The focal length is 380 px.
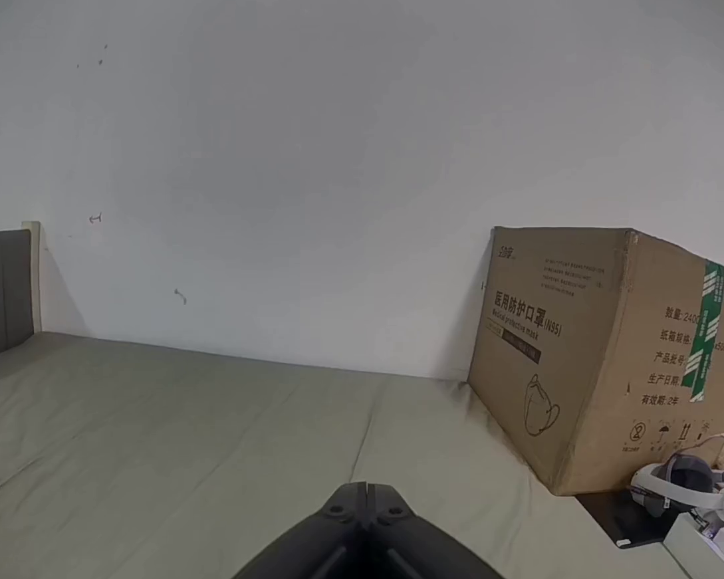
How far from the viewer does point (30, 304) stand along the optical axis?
3.239 feet

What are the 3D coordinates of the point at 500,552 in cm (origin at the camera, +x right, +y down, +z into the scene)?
(19.9, 36.7, 42.3)

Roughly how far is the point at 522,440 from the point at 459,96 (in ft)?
3.19

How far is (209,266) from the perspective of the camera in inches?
42.46

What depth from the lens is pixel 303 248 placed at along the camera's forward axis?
3.580 feet

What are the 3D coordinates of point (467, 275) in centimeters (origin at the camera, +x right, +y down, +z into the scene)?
(32.1, -4.6, 113.3)

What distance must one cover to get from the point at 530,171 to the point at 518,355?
1.984 feet

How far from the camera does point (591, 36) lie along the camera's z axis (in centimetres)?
101.3

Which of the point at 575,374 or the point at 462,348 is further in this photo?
the point at 462,348

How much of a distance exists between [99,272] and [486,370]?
4.124 ft

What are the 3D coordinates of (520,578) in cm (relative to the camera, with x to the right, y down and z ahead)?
(21.3, 37.6, 37.2)

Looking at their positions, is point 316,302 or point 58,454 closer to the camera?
point 58,454

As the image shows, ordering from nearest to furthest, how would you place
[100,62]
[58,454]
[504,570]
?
[504,570] → [58,454] → [100,62]

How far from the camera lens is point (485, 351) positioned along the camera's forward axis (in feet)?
3.47

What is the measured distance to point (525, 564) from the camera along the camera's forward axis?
396mm

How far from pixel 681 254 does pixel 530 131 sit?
0.70 meters

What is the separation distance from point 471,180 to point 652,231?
0.76 meters

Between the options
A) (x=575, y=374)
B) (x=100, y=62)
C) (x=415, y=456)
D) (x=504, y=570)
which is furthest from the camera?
(x=100, y=62)

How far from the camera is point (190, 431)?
0.64 metres

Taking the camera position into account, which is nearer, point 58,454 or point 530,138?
point 58,454

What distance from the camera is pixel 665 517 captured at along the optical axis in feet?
1.48

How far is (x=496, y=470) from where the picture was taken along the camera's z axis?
644 millimetres

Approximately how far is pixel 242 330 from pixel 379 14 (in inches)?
42.27
